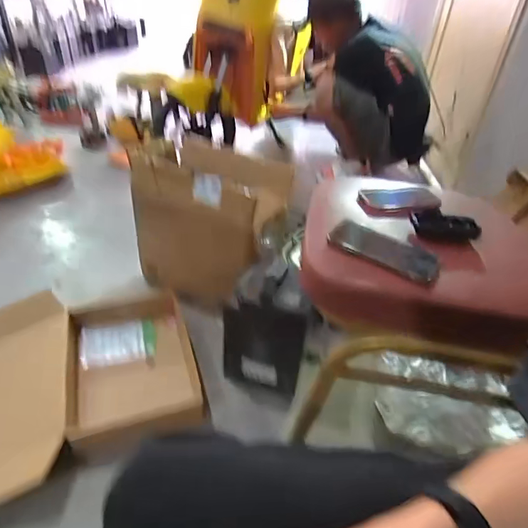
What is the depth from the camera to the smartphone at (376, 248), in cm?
62.8
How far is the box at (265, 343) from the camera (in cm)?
89.2
